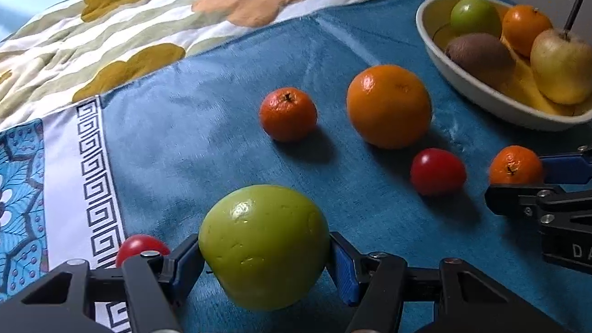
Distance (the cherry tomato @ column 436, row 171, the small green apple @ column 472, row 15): 18.0 centimetres
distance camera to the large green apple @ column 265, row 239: 11.9 centimetres
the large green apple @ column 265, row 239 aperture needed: 4.8 centimetres
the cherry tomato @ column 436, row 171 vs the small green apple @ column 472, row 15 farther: The small green apple
